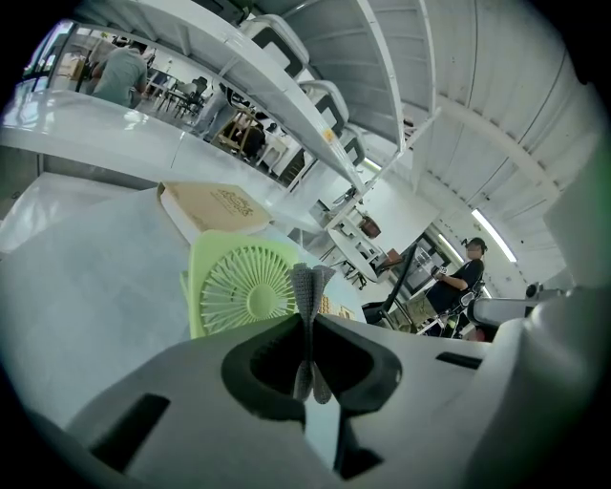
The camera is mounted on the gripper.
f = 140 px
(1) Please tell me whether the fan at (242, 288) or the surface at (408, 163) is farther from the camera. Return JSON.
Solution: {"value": "surface at (408, 163)"}
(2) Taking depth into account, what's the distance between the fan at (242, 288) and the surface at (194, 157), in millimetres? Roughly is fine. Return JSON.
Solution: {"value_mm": 632}
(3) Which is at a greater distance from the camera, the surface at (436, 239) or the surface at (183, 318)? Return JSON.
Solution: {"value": "surface at (436, 239)"}
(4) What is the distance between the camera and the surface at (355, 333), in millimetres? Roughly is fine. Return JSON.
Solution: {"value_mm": 68}
